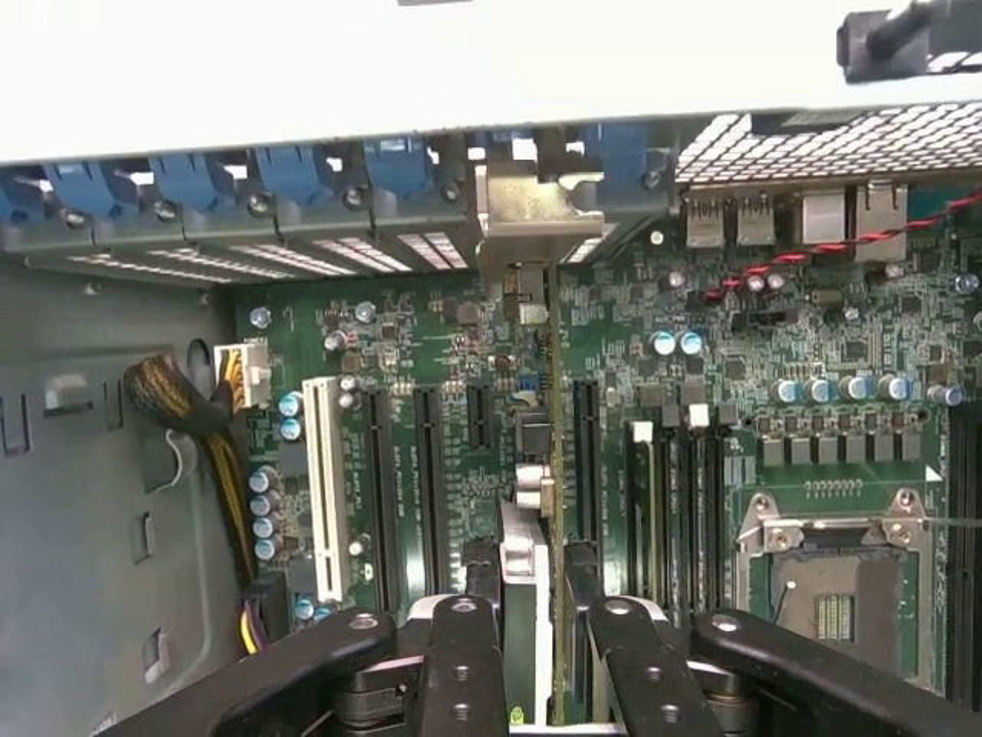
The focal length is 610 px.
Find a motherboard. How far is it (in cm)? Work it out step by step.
Pixel: (758, 423)
Edges: (248, 426), (951, 453)
Apparent size = √((951 - 248)² + (453 - 426)²) = 704 px
True size ≈ 27.5 cm
Distance = focal length · true size / apparent size = 610 · 27.5 / 704 = 23.8 cm
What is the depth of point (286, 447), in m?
0.24
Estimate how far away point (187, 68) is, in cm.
8.3
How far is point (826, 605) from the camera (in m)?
0.23
